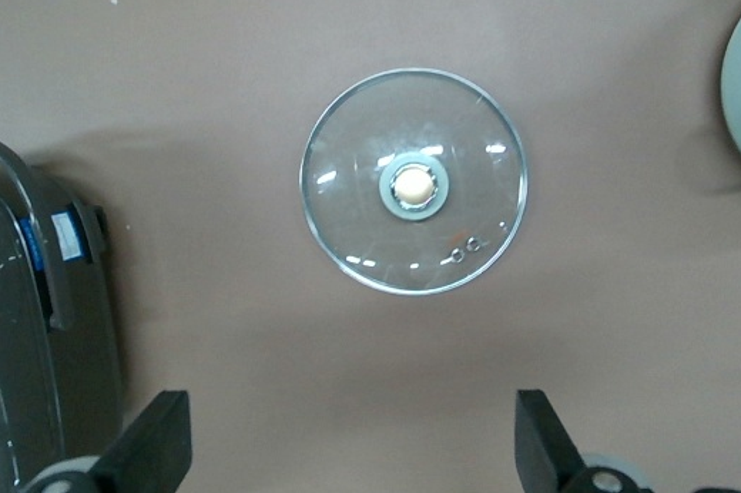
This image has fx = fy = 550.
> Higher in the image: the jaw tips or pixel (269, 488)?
the jaw tips
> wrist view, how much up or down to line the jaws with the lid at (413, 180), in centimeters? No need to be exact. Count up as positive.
4
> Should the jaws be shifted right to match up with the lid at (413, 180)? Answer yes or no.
yes
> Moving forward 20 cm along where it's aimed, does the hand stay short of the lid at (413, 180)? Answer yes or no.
yes
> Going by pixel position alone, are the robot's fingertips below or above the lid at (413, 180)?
below
